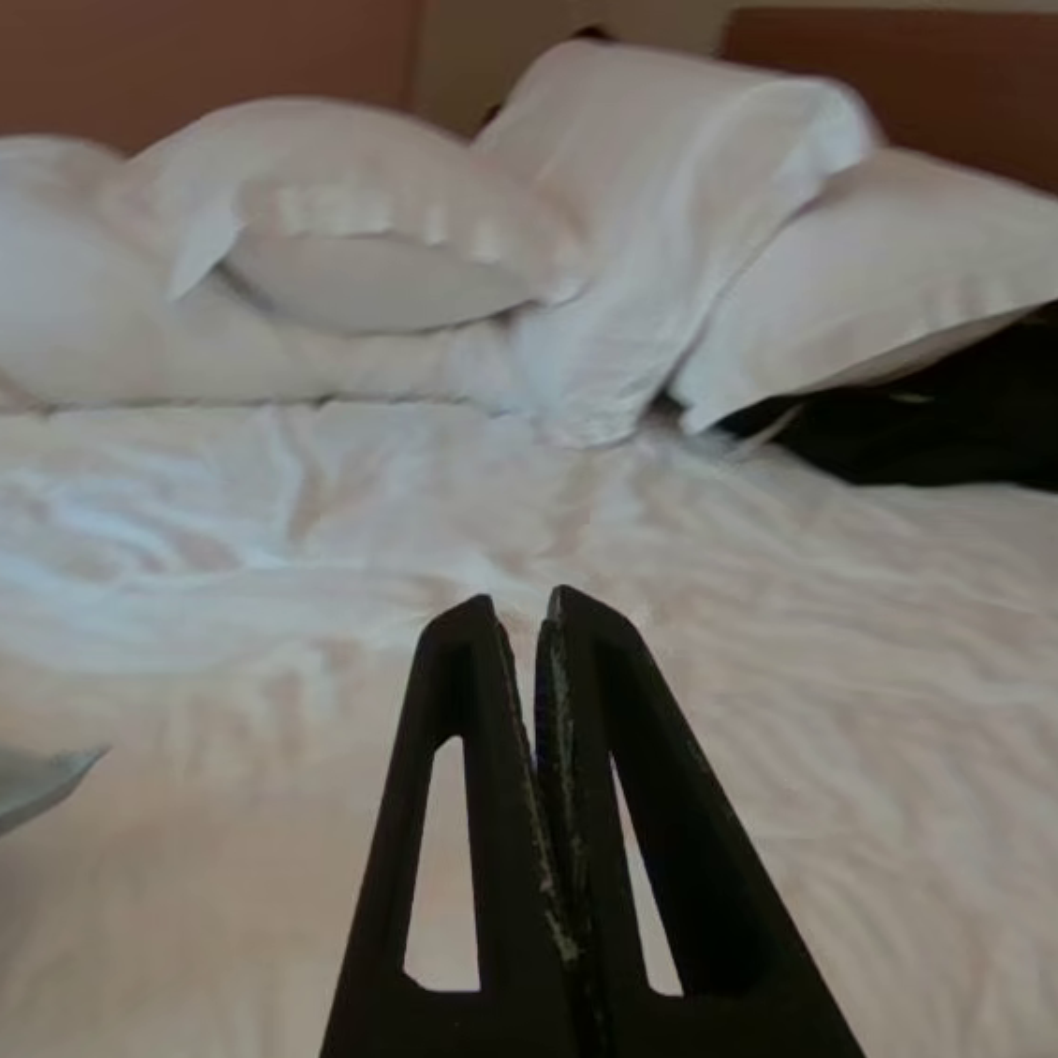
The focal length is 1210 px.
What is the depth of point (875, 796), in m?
0.722
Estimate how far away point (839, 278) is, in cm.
120.3
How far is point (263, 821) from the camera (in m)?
0.687
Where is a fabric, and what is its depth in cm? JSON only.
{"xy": [294, 171], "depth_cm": 123.8}
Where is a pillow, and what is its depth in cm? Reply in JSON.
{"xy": [935, 249], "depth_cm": 120.8}
